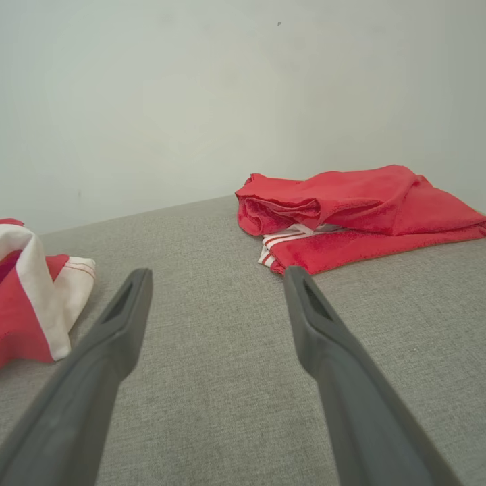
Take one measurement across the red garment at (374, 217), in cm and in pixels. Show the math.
Actual size ~ 21.6 cm
Edge pixels: (240, 226), (476, 211)
Size in pixels = sqrt((476 - 240)**2 + (226 - 211)**2) = 236 px
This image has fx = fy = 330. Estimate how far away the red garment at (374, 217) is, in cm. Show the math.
Depth = focal length * actual size / size in pixels = 330 * 21.6 / 236 = 30.2 cm
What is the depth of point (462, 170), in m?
0.652
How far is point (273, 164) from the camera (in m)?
0.591
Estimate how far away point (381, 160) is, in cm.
61.7
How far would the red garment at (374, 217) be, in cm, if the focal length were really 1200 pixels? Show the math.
Depth = focal length * actual size / size in pixels = 1200 * 21.6 / 236 = 109.8 cm
